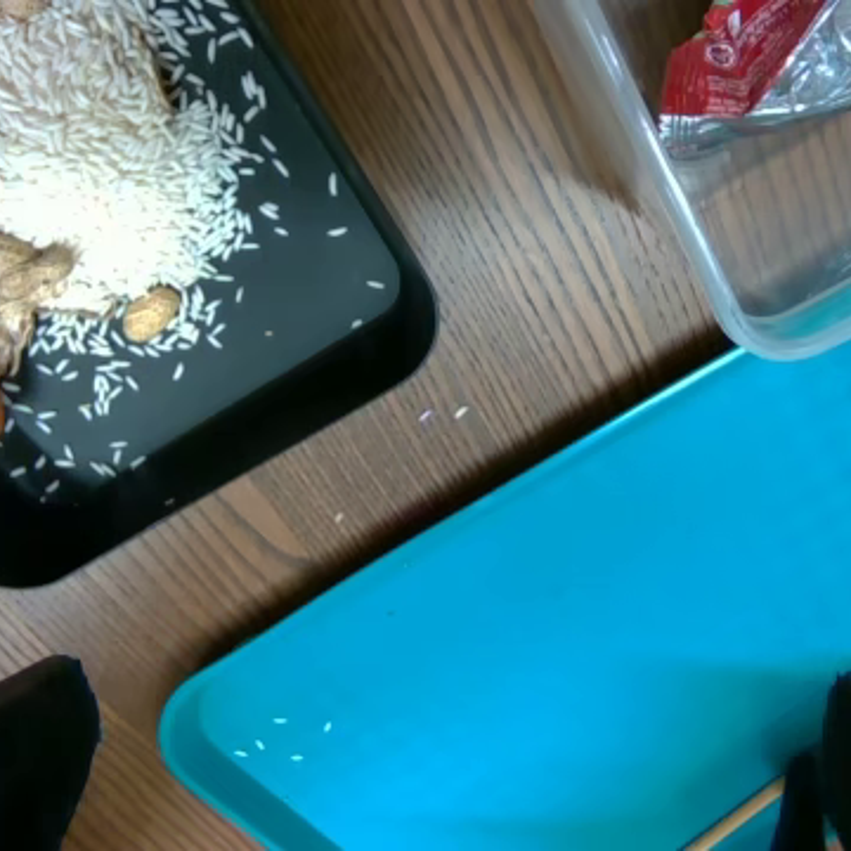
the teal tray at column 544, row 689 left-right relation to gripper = right
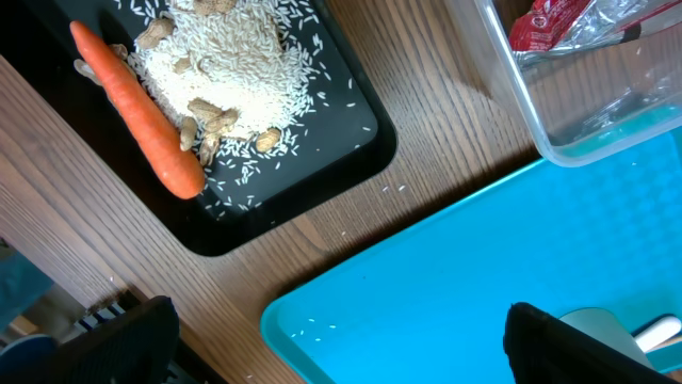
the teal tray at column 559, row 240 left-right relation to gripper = right
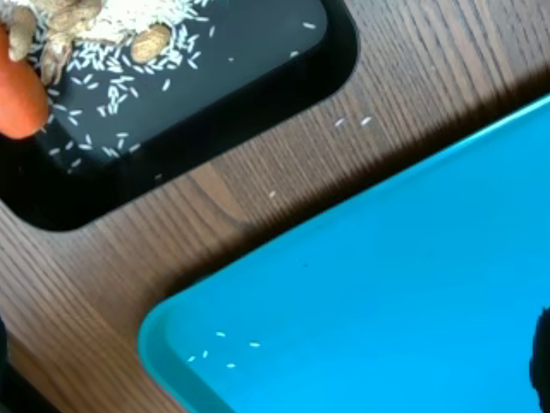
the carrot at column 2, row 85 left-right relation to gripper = left
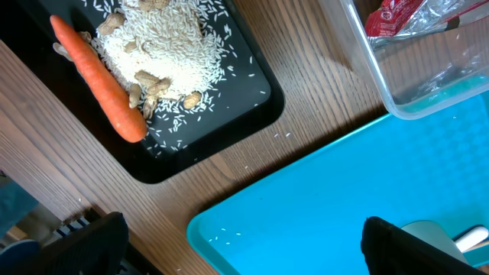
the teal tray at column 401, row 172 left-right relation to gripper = right
